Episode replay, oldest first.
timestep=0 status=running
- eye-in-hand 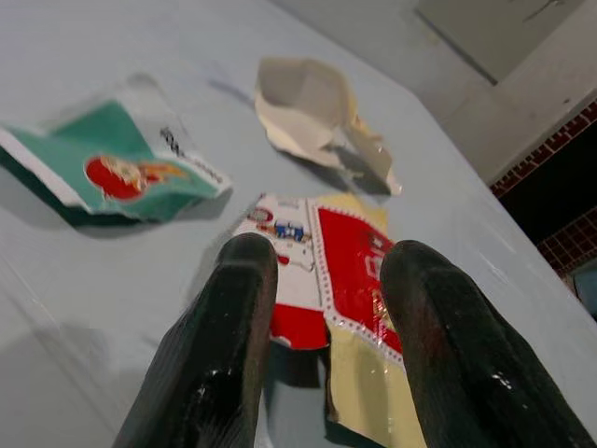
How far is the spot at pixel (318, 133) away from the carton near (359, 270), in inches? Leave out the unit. 5.9
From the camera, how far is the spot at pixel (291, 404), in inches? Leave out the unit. 5.1
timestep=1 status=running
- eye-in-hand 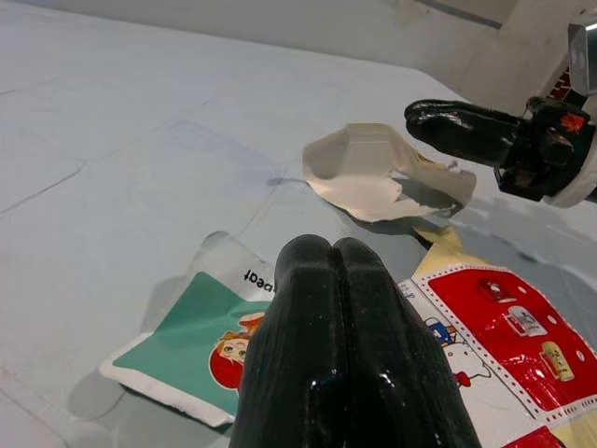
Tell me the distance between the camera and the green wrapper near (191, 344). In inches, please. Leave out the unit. 5.7
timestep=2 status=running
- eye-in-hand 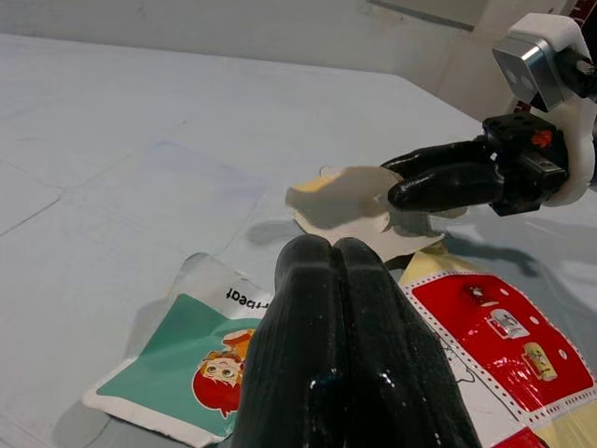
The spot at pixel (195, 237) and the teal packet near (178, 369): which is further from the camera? spot at pixel (195, 237)
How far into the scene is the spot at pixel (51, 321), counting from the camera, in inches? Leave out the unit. 6.4
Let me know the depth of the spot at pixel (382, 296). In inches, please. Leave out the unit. 2.7
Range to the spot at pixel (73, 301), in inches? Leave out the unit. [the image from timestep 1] 6.3
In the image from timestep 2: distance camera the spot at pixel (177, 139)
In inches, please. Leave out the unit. 13.1
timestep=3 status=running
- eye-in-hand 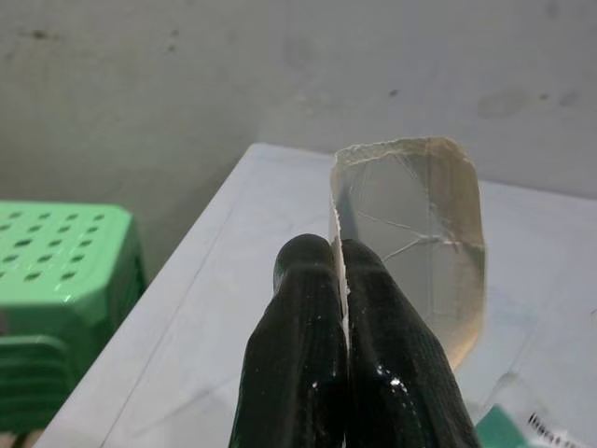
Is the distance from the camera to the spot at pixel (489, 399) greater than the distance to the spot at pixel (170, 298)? no
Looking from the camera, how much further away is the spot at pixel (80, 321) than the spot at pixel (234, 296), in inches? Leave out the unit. 6.4
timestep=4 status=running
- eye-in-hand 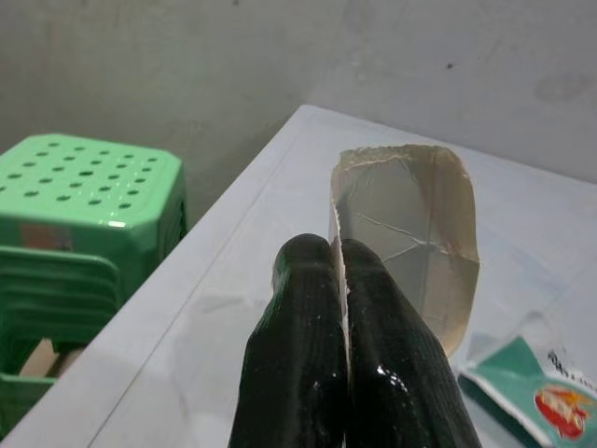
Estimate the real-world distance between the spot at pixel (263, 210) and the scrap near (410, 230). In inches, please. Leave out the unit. 7.6
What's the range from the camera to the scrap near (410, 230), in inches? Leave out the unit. 5.1
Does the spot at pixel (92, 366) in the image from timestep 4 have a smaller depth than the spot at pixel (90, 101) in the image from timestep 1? yes
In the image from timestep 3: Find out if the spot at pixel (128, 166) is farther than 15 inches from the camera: yes
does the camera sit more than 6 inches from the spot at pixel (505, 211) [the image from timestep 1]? yes
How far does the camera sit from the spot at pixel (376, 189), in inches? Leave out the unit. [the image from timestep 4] 4.9
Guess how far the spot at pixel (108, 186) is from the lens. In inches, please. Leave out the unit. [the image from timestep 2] 10.0
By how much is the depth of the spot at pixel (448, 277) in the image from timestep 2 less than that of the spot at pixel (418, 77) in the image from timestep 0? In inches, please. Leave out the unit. 23.5
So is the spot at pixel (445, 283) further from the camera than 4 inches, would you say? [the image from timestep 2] yes
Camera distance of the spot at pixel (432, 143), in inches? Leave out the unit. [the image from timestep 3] 4.9
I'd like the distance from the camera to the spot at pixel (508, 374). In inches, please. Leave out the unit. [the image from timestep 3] 9.5
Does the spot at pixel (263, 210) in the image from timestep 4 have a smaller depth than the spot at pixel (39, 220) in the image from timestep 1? no
